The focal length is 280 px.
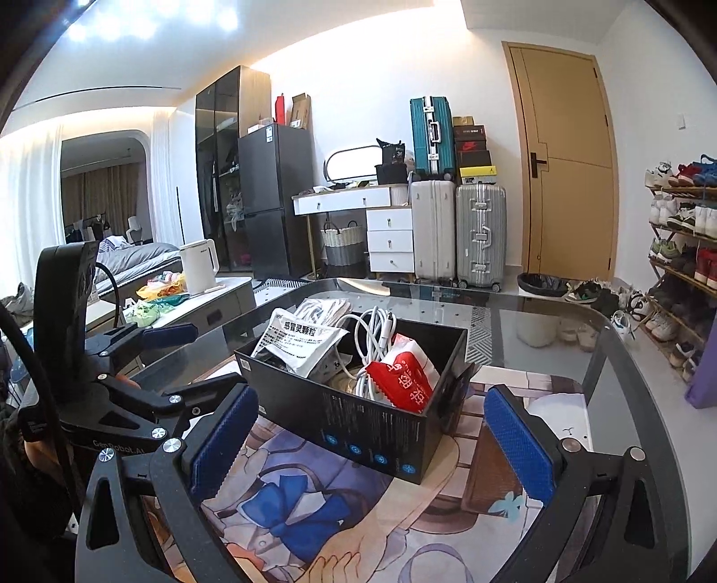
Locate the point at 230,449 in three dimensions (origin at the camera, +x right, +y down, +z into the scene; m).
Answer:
(-0.047, 0.046, 0.074)

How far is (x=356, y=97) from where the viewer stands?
1948mm

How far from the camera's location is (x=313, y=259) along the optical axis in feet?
8.120

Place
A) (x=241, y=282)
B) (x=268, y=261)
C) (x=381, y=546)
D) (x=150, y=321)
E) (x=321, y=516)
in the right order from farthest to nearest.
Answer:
(x=268, y=261) > (x=241, y=282) > (x=150, y=321) > (x=321, y=516) > (x=381, y=546)

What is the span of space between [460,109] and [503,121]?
37.3 centimetres

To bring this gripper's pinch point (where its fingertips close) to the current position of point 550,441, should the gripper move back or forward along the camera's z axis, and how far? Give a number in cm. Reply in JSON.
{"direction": "back", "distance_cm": 6.5}

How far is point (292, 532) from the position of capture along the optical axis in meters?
0.134

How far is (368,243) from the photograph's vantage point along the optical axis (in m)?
2.032

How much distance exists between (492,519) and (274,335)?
9.28 inches

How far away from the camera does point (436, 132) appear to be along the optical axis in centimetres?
155.6

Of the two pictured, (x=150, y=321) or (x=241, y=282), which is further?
(x=241, y=282)

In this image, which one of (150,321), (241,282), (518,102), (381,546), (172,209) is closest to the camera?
(381,546)

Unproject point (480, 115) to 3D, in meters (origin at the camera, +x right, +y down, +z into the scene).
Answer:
(0.882, -1.587, 1.704)

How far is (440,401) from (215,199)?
3133mm

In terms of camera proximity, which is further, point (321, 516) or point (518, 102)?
point (518, 102)

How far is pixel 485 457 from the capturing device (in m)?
0.184

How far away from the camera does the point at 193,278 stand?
1006 millimetres

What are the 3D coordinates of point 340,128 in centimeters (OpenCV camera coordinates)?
(-29.3, -168.1, 213.1)

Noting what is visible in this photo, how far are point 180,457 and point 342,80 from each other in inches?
113.70

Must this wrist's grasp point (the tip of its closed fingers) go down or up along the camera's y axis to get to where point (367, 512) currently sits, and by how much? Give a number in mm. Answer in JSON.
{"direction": "down", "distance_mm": 101}

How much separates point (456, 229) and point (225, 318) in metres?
1.507

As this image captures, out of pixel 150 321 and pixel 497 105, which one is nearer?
pixel 150 321

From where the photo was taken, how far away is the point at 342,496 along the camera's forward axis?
0.539 feet

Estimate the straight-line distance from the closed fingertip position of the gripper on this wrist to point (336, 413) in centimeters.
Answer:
6.4

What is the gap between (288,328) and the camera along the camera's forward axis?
25.1 cm

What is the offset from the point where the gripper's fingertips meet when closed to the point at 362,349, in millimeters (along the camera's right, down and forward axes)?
(-10, 0, 126)

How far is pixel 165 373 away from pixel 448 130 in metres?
1.996
